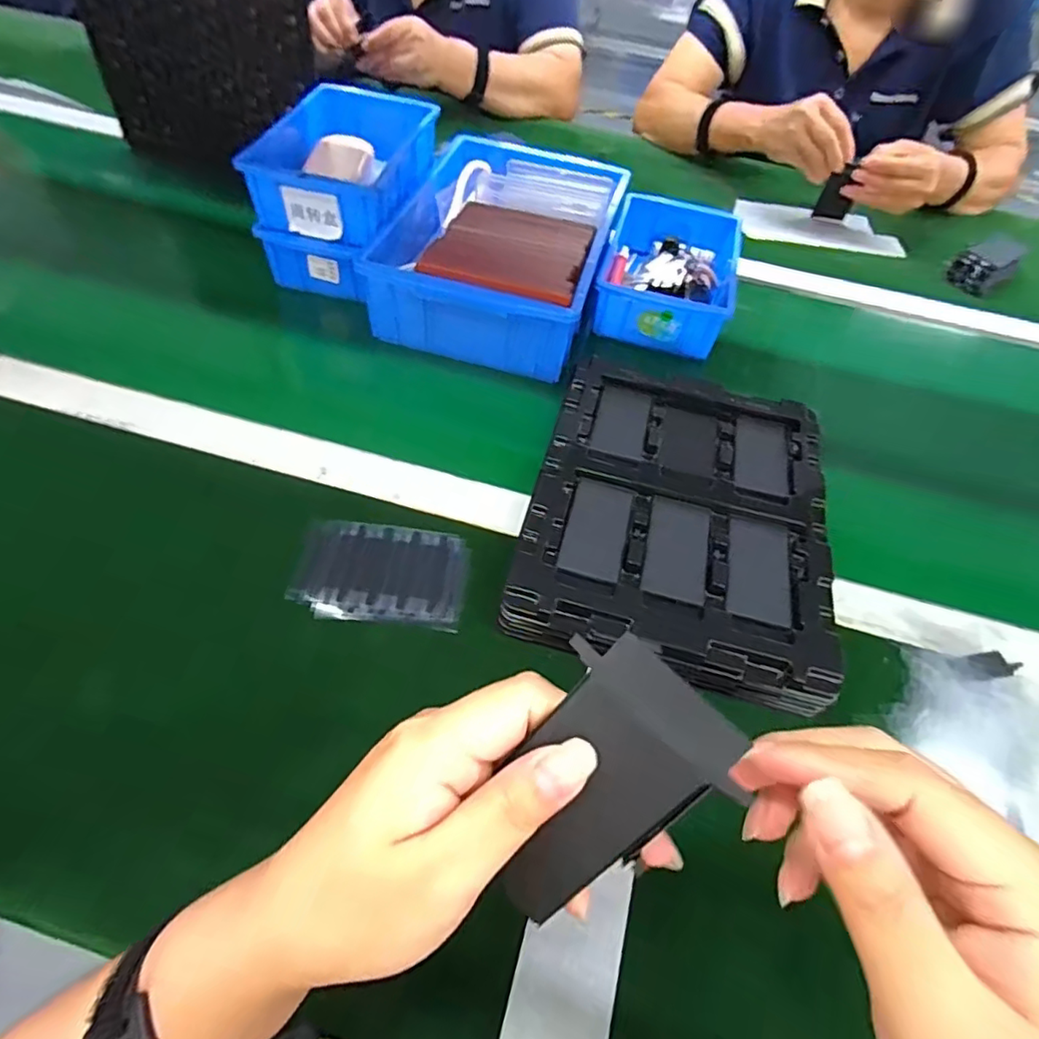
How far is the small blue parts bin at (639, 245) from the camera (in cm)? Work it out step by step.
Opposite edges: (688, 202), (651, 349)
Physical span ≈ 16.5 cm
Span in the image = √((688 - 651)² + (349 - 202)²) = 152 px
Focal length ≈ 580 px
Depth = focal length × physical span / span in the image = 580 × 16.5 / 152 = 63.0 cm
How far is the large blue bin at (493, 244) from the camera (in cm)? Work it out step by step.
Opposite edges: (359, 260), (582, 319)
Physical span ≈ 24.4 cm
Span in the image = √((582 - 359)² + (319 - 260)²) = 231 px
Depth = focal length × physical span / span in the image = 580 × 24.4 / 231 = 61.3 cm
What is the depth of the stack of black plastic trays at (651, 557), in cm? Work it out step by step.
Opposite edges: (505, 580), (844, 673)
Physical span ≈ 27.4 cm
Span in the image = √((844 - 505)² + (673 - 580)²) = 352 px
Depth = focal length × physical span / span in the image = 580 × 27.4 / 352 = 45.1 cm
